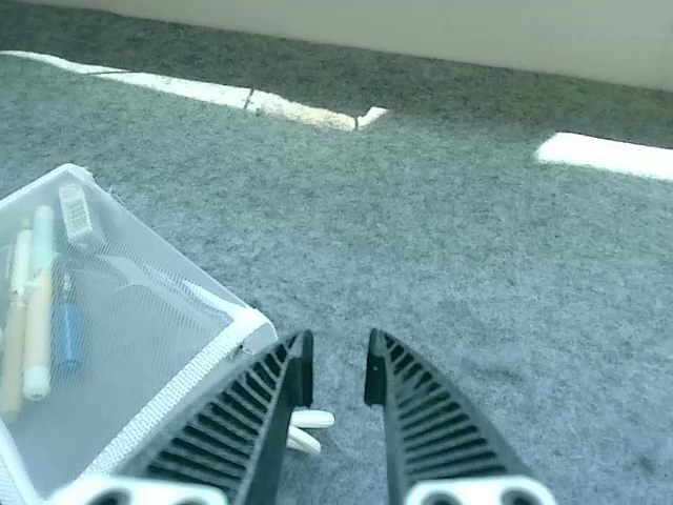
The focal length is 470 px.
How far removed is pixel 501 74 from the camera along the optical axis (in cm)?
46.2

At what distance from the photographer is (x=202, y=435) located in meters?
0.089

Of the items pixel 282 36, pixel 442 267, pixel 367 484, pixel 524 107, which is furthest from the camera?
pixel 282 36

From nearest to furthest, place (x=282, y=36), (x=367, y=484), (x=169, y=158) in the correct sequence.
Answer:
(x=367, y=484)
(x=169, y=158)
(x=282, y=36)

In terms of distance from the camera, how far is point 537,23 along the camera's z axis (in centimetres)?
43.5

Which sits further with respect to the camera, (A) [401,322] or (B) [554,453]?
(A) [401,322]

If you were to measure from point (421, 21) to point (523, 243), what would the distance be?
0.256m

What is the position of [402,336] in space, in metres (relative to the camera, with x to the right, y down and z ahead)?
(0.031, 0.048, 0.274)

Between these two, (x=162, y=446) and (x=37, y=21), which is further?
(x=37, y=21)

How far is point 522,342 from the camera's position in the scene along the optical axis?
0.276 metres

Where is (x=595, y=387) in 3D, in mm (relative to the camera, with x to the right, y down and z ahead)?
(136, 74, 261)

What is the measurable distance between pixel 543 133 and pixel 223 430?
1.287ft

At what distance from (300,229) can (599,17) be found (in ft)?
1.103

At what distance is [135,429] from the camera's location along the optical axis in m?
0.167

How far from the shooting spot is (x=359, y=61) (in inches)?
18.38

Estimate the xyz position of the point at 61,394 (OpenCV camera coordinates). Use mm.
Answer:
(-148, 73, 245)

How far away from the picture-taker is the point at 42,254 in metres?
0.294

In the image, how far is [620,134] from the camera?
1.345ft

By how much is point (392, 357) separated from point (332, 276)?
181 millimetres

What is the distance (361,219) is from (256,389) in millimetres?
234

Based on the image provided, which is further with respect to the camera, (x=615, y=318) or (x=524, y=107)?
(x=524, y=107)

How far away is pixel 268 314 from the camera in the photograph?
279 mm

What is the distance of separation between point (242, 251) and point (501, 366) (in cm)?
17.2
